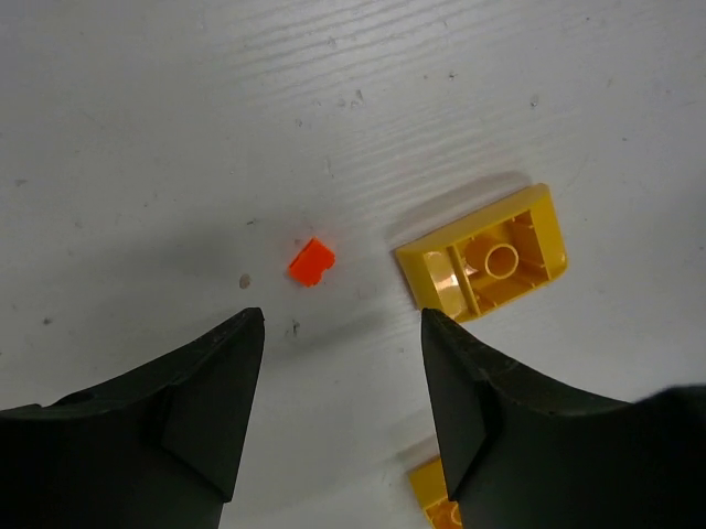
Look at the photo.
Please compute the straight-line distance between the surface at (x=93, y=23) and the surface at (x=186, y=158).
~0.047 m

Please give distance of the surface at (x=38, y=341) from the upturned yellow brick seen at (x=484, y=265).
~0.165 m

Depth of the upturned yellow brick seen at (x=484, y=265) from the viewer?
~0.159 m

How much distance separates the camera from the surface at (x=474, y=473)?
~0.081 m

Distance of the surface at (x=546, y=217) from the lens?
~0.158 m

Between the surface at (x=38, y=341) and the surface at (x=93, y=23), what's closest to the camera?
The surface at (x=93, y=23)

